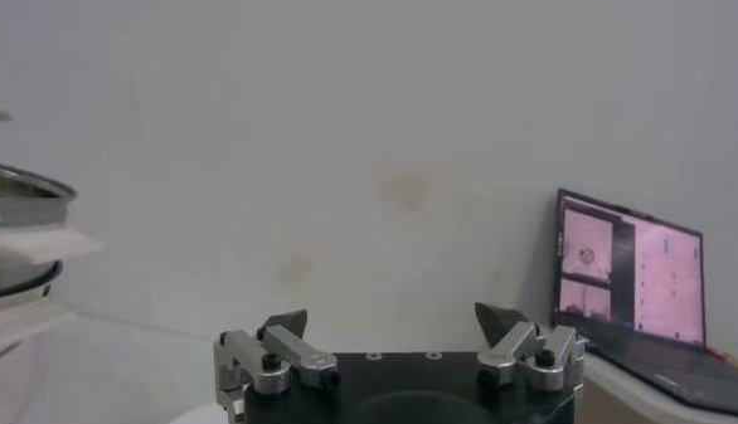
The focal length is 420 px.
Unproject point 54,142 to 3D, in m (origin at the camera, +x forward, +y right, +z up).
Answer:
(0.619, -0.463, 0.102)

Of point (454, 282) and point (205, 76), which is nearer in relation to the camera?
point (205, 76)

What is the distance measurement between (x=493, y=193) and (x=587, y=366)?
33.8 cm

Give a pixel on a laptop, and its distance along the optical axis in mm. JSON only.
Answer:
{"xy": [630, 288], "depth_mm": 767}

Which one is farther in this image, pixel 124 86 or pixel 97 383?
pixel 124 86

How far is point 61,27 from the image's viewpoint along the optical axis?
2.007ft

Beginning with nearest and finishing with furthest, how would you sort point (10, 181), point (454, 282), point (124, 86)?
point (10, 181) → point (124, 86) → point (454, 282)

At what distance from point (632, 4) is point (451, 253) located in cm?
61.3

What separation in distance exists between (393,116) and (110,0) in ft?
1.518

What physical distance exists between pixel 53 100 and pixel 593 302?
0.933m

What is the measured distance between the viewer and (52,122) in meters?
0.617

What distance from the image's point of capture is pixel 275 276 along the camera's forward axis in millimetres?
698

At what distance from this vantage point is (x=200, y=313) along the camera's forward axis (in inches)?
26.70

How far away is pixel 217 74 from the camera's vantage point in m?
0.663

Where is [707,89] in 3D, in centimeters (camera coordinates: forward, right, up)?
(85.5, 70.7, 25.5)

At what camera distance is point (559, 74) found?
787 millimetres

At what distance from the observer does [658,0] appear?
32.37 inches

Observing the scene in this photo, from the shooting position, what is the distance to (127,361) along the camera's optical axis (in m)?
0.548
